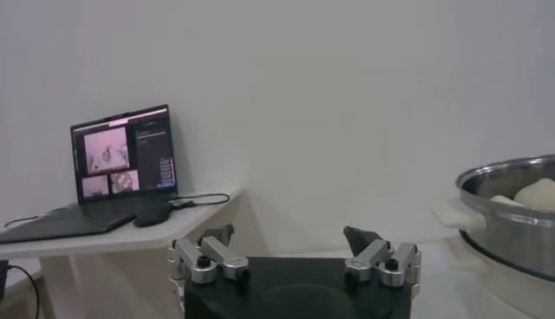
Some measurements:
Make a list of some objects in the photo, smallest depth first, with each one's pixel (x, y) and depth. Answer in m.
metal steamer pot: [520, 238]; 0.291 m
black computer mouse: [146, 217]; 0.550 m
black laptop: [124, 166]; 0.834 m

